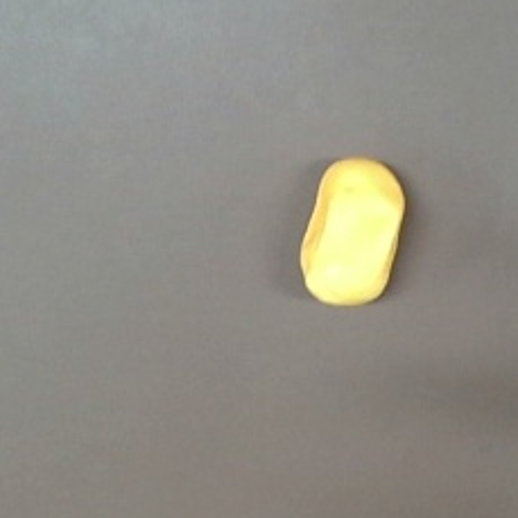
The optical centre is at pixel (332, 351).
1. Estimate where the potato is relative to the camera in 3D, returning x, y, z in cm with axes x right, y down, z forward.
(1.3, -7.1, 54.6)
